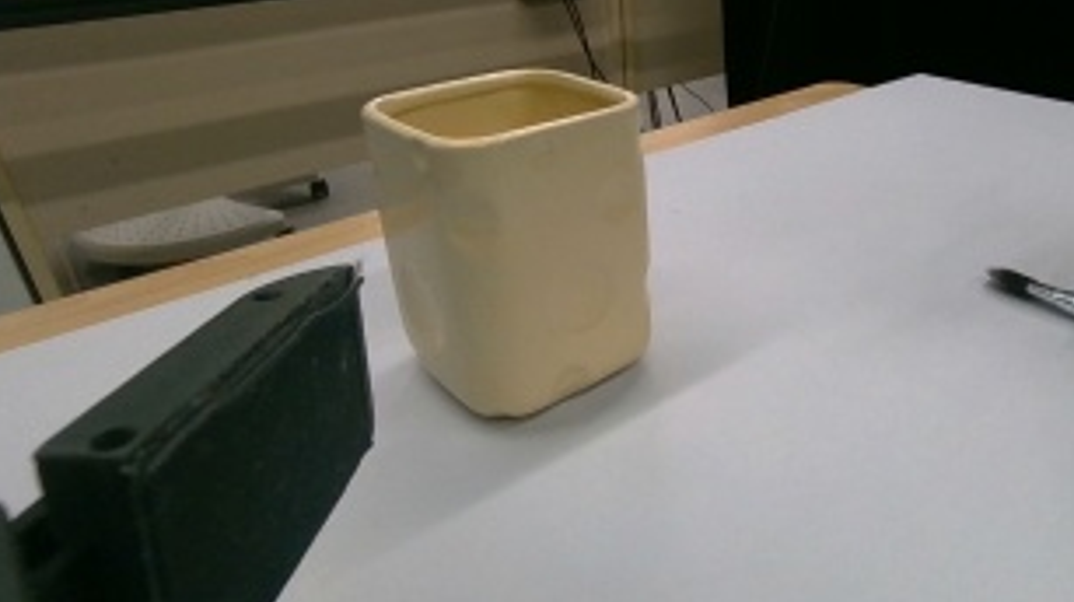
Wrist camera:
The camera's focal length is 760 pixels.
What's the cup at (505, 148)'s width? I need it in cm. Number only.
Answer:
9.4
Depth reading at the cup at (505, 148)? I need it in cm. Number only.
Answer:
23.0
